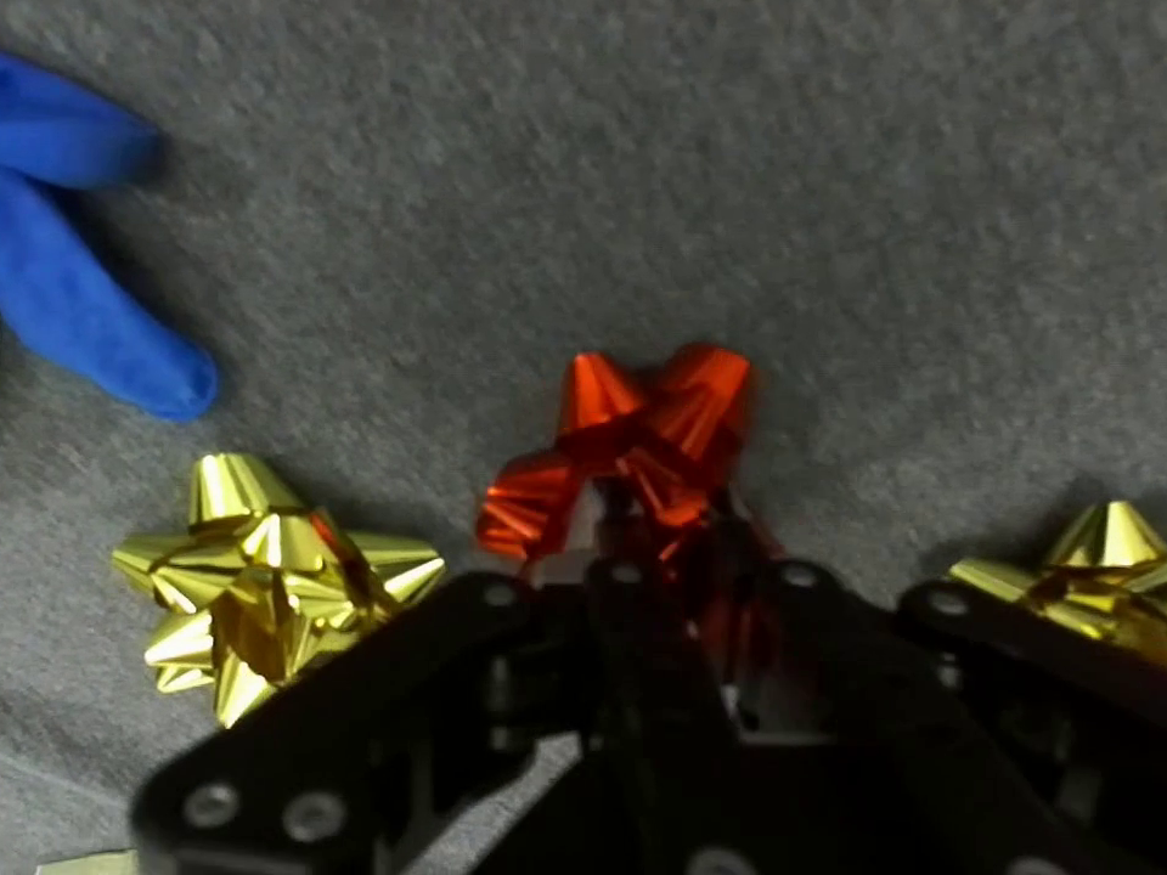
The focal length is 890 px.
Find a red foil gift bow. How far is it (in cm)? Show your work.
Pixel: (653, 442)
Edge pixels: (561, 417), (706, 514)
Size in pixels = √((706 - 561)² + (514 - 417)²) = 174 px
Real size ≈ 3.2 cm
Distance from the camera = focal length × real size / size in pixels = 890 × 3.2 / 174 = 16.4 cm
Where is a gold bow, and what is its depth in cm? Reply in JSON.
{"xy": [276, 576], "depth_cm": 17.9}
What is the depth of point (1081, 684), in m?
0.104
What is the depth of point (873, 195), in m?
0.149
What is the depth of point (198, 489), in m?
0.183
